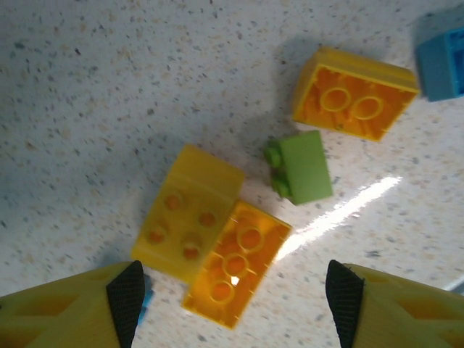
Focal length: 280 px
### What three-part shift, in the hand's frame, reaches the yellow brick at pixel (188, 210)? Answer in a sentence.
For the tool tip to get to the yellow brick at pixel (188, 210), move it 2.0 centimeters left, 0.4 centimeters up and 3.2 centimeters forward.

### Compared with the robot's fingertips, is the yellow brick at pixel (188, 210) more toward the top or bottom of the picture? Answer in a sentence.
The yellow brick at pixel (188, 210) is nearer the top of the picture than the robot's fingertips.

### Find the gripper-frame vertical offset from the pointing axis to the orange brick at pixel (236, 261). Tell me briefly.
The gripper should go 3.4 centimeters down.

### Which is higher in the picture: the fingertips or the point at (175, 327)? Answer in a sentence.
The fingertips are higher in the picture.

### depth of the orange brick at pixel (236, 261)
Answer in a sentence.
Seen from the camera, the orange brick at pixel (236, 261) lies at a depth of 14.6 centimeters.

